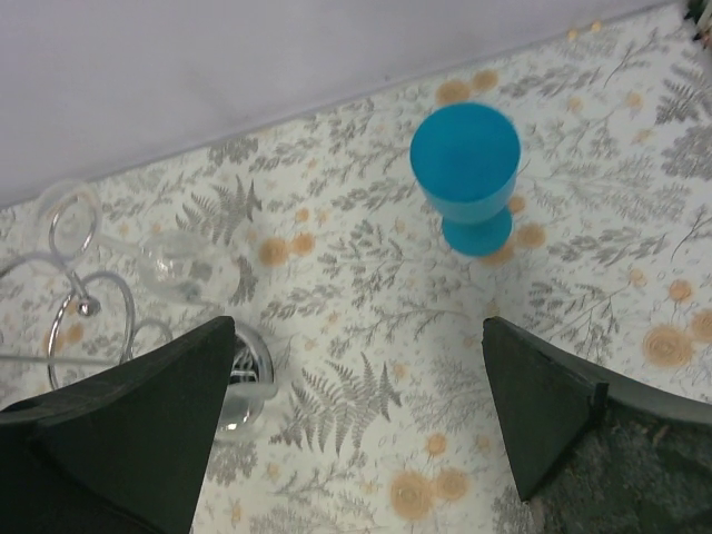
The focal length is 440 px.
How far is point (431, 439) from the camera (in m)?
0.438
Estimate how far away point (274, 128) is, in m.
0.595
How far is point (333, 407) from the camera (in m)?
0.475
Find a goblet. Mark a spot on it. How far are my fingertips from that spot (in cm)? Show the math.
Where the fingertips would meet: at (357, 326), depth ≈ 14.9 cm
Goblet: at (465, 149), depth ≈ 34.8 cm
Ahead = object depth - fingertip depth = 34.8 - 14.9 = 19.9 cm
Right of the fingertips ≈ 8.5 cm
Down from the fingertips ≈ -11.7 cm
Total distance = √(ahead² + right² + down²) = √(19.9² + 8.5² + (-11.7)²) = 24.6 cm
